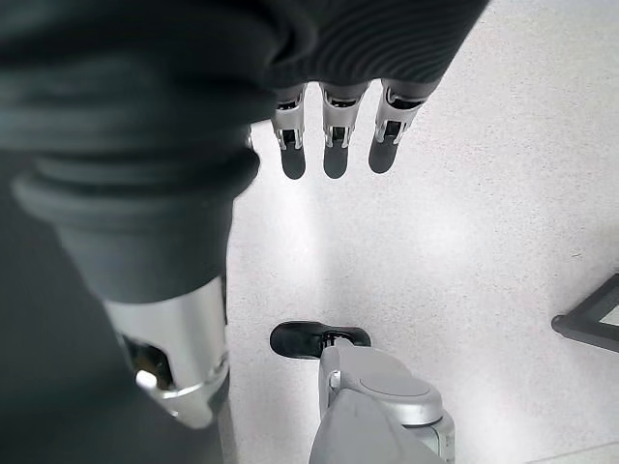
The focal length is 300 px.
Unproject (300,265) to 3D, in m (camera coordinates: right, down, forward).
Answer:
(0.011, 0.034, 0.578)

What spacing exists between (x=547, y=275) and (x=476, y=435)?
310 millimetres

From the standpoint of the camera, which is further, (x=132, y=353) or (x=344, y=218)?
(x=344, y=218)

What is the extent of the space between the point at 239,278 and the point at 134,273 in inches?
20.57

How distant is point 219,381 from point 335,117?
13.7 cm

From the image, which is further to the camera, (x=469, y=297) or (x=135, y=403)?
(x=469, y=297)

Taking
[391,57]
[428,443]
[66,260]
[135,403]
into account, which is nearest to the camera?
[391,57]

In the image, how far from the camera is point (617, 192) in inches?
21.46

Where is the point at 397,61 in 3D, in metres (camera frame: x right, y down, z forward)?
(0.027, -0.048, 0.079)

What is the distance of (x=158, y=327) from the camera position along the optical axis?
0.292 feet

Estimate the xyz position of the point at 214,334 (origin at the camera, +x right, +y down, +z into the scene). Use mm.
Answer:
(-26, 29, 100)

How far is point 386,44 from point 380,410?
21.3 centimetres

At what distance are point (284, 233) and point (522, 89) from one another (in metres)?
0.526

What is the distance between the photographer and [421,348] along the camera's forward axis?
55.2 cm

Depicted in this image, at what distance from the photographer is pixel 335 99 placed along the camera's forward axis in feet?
0.491

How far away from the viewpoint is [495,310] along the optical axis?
550mm

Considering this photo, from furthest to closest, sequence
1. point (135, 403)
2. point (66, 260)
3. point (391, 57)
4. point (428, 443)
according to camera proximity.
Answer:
point (135, 403) > point (66, 260) > point (428, 443) > point (391, 57)

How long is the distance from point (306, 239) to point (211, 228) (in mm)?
511

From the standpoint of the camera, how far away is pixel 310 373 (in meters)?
0.556

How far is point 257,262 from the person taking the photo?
23.05 inches

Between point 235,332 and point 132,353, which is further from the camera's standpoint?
point 235,332

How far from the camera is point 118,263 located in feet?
0.219

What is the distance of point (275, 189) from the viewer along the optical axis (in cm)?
59.8
